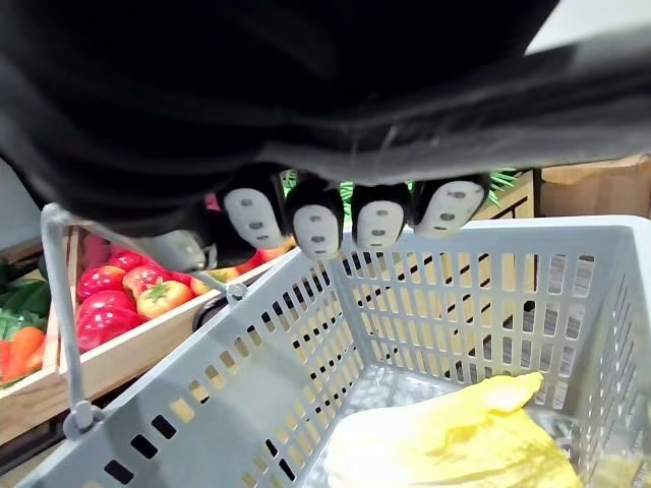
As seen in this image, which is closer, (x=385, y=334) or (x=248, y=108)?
(x=248, y=108)

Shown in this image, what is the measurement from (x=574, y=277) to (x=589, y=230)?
0.04 meters

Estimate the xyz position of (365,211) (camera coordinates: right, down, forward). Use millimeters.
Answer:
(14, -13, 88)

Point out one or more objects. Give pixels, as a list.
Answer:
- yellow leafy vegetable [458, 447]

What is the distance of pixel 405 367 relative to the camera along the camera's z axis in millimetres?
355

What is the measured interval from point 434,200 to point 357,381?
323 mm

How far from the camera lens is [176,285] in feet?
1.44

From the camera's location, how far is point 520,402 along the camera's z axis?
25.3 centimetres

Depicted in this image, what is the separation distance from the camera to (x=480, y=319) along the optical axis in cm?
27.2

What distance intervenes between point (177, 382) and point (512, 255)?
266 millimetres

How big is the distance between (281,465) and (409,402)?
14.3cm

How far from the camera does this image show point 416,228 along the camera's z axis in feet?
0.32

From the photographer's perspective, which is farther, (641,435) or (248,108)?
(641,435)

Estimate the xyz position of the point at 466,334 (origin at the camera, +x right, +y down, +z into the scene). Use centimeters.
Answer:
(13.8, 7.3, 28.6)

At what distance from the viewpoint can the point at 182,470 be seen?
0.21 metres

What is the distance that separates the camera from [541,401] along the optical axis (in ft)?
0.90

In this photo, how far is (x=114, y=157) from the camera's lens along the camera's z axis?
0.06 metres

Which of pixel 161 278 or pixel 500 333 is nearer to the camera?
pixel 500 333
